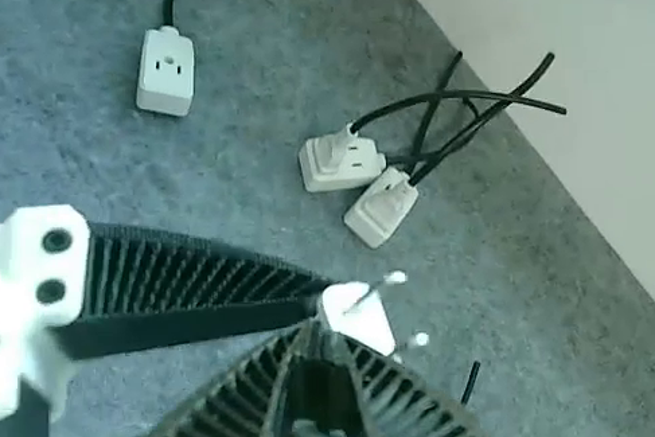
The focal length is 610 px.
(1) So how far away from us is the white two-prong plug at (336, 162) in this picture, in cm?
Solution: 36.9 cm
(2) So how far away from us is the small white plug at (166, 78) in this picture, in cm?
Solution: 34.0 cm
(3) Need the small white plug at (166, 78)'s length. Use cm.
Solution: 5.0 cm
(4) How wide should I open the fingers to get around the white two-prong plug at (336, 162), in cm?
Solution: 4.8 cm
